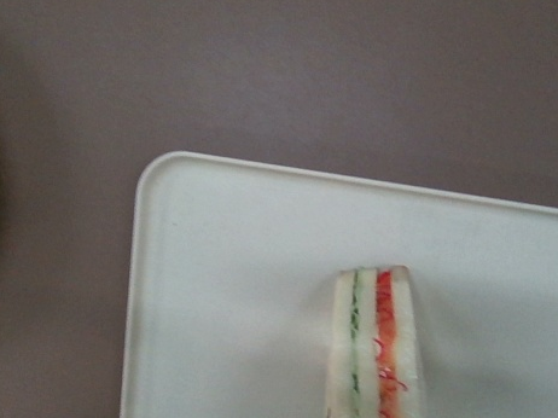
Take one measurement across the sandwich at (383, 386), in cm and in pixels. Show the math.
Actual size: about 5.7 cm
Edges: (325, 386), (422, 386)
Size in the image = 422 - 325 = 97 px
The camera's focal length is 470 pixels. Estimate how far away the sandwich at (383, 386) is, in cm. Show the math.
Distance from the camera = focal length * actual size / size in the image = 470 * 5.7 / 97 = 27.6 cm
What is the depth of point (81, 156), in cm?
34.0
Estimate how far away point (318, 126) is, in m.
0.313
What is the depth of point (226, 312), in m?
0.347
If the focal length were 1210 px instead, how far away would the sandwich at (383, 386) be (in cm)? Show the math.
Distance from the camera = focal length * actual size / size in the image = 1210 * 5.7 / 97 = 71.1 cm
